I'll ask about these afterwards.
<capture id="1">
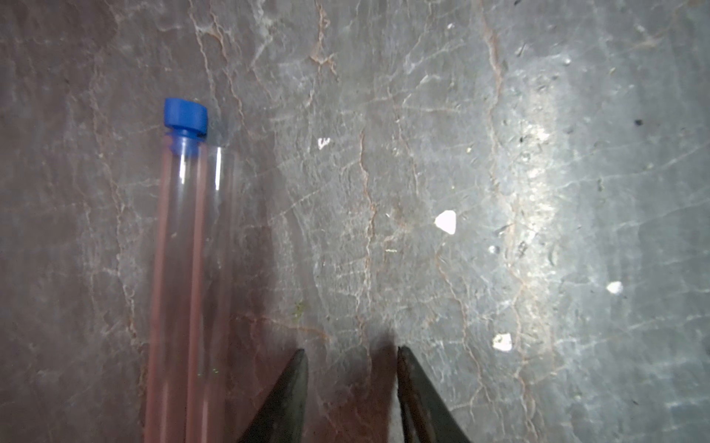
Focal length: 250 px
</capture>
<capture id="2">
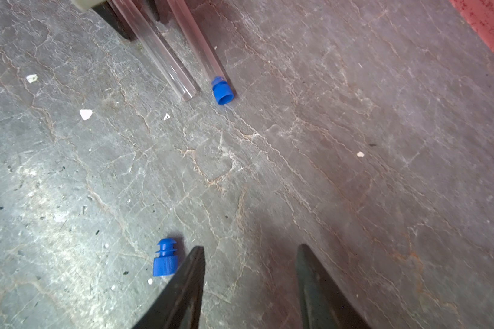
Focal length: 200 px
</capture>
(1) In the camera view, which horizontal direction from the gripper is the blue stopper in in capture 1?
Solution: Left.
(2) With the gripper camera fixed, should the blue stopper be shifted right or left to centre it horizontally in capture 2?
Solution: Right.
